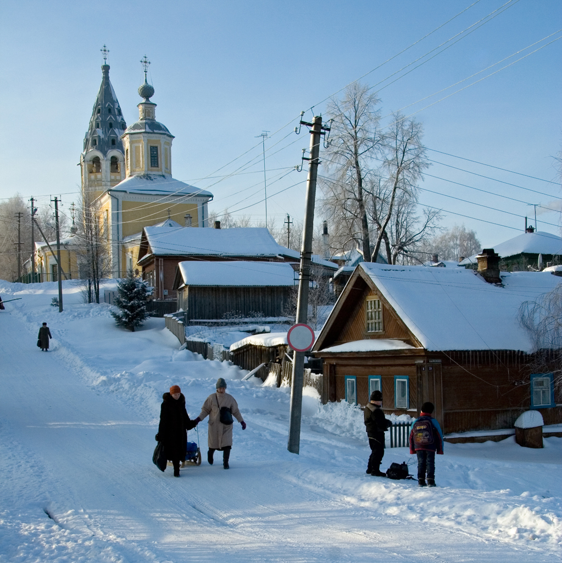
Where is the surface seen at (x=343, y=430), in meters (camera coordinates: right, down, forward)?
(1.88, 4.51, 18.69)

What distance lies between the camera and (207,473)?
1022 centimetres

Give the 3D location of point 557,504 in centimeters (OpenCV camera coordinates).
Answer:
(358, 290, 802)

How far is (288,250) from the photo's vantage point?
161ft

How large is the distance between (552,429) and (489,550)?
14824 mm

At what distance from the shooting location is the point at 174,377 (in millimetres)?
22906

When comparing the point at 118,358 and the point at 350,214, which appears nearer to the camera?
the point at 118,358

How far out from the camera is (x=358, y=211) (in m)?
39.0

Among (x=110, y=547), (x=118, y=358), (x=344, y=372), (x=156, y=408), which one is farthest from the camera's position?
(x=118, y=358)

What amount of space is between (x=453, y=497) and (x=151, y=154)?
6100 cm

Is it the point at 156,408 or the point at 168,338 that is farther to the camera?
the point at 168,338

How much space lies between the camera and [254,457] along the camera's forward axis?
1180cm

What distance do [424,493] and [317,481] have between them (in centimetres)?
179

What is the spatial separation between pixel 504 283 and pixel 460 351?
5.15 m

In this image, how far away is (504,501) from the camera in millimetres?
8008

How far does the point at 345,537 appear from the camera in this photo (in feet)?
22.7

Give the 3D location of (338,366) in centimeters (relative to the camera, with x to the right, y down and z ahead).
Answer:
(200, 297, 2161)

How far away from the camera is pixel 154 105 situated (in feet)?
219

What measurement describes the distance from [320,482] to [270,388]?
13811 mm

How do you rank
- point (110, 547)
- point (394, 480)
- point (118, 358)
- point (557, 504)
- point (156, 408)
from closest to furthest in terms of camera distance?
point (110, 547), point (557, 504), point (394, 480), point (156, 408), point (118, 358)

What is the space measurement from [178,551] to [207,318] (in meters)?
30.8

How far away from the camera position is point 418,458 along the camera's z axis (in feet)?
32.9
